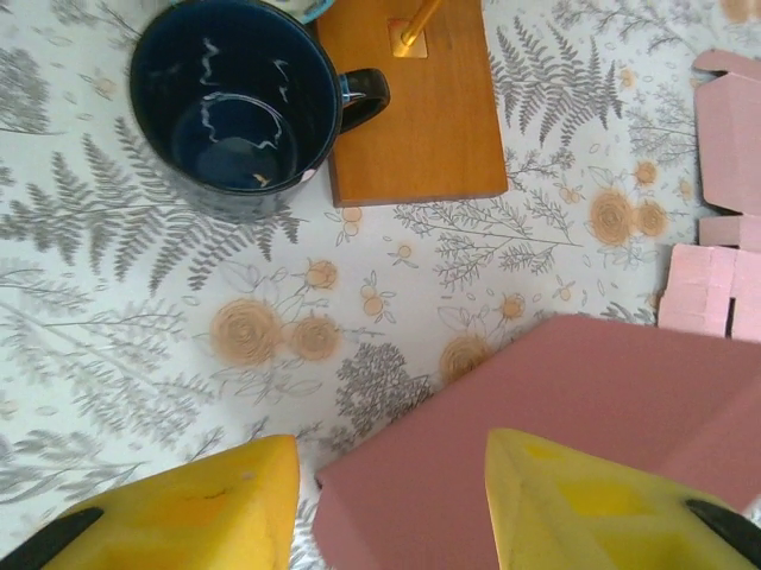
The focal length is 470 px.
Question: After a horizontal flip of the image, would the wooden block at pixel (432,147) sit on the right side of the dark mug at pixel (241,101)?
Answer: no

Question: Told to pick the object farther right in the photo, which should the robot choose: the wooden block at pixel (432,147) or the dark mug at pixel (241,101)?
Answer: the wooden block

